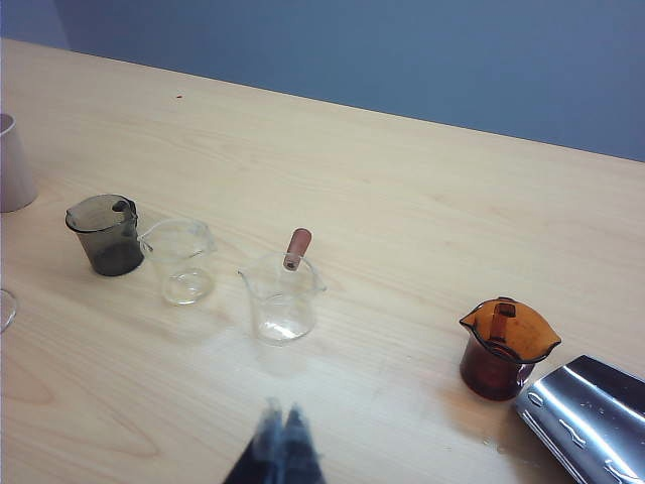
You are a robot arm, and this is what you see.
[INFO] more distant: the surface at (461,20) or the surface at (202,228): The surface at (461,20).
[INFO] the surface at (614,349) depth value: 0.405 meters.
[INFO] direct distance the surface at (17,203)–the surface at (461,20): 0.595 meters.
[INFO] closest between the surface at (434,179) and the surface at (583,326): The surface at (583,326).
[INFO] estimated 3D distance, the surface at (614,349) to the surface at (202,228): 0.422 meters.
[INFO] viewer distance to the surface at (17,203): 0.529 meters.
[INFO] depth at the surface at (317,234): 0.511 meters.
